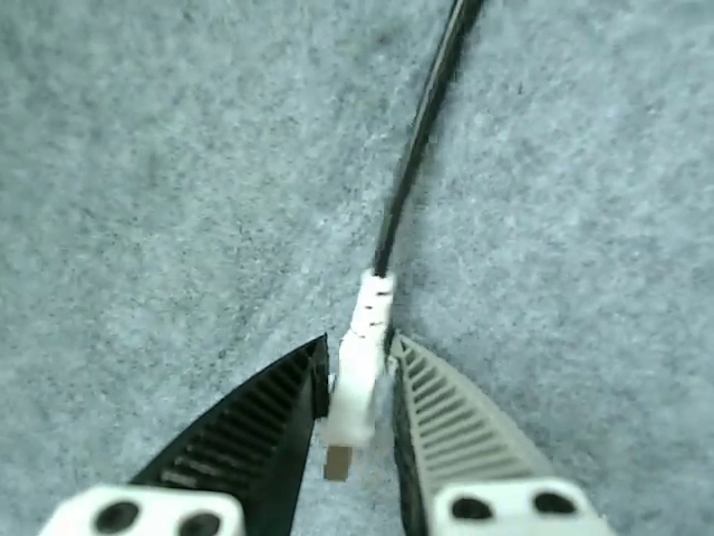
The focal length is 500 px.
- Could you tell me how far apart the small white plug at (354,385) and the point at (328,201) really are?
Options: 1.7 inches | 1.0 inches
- 1.7 inches
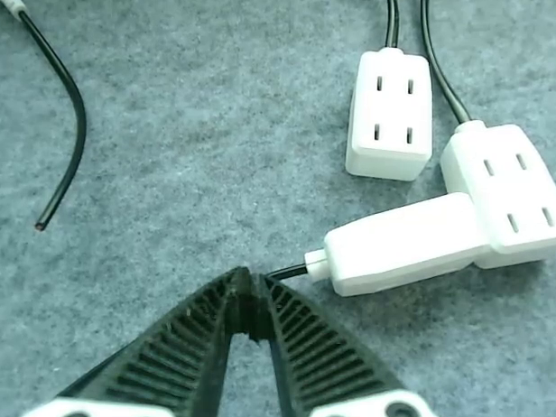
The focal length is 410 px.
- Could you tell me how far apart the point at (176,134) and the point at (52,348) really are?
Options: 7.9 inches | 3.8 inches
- 3.8 inches
